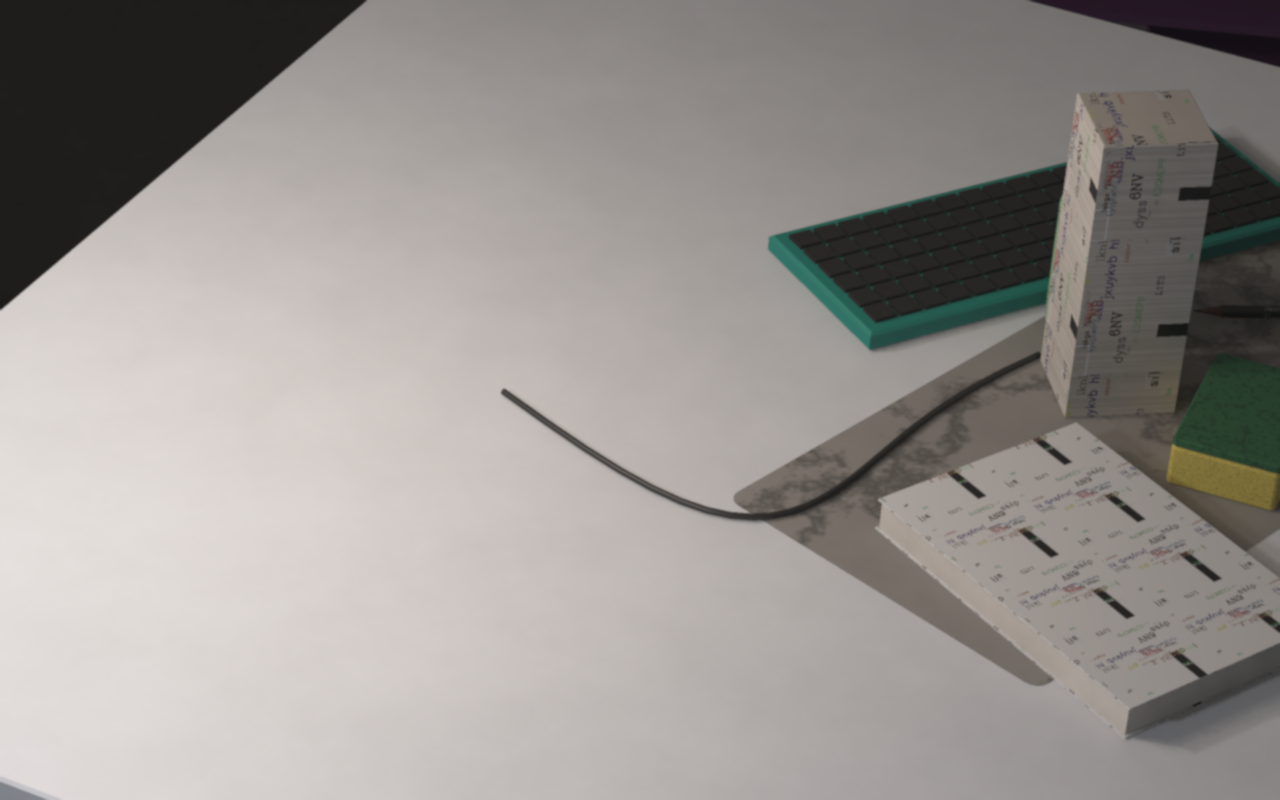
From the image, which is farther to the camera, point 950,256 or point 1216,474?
point 950,256

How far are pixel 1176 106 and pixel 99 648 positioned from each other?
722 millimetres

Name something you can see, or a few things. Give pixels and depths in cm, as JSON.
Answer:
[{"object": "keyboard", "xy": [983, 249], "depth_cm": 239.0}]

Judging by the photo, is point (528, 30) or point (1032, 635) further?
point (528, 30)

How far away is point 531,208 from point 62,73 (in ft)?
6.718

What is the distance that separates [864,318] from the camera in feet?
7.613

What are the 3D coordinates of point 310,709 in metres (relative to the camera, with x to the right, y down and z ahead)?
(-0.182, 0.171, 1.997)

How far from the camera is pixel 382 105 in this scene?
253.9 cm

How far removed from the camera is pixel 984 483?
2.165 metres

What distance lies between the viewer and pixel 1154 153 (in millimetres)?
2159

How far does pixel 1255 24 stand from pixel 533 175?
4.789ft

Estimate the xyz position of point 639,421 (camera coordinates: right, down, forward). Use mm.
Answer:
(0, 13, 2239)

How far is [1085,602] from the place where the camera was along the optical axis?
2.075 metres

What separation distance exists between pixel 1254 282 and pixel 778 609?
0.496m

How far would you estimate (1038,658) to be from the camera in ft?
6.758

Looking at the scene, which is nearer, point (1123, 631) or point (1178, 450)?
point (1123, 631)

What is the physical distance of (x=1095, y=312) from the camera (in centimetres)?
222.0

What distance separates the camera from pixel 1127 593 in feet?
6.836
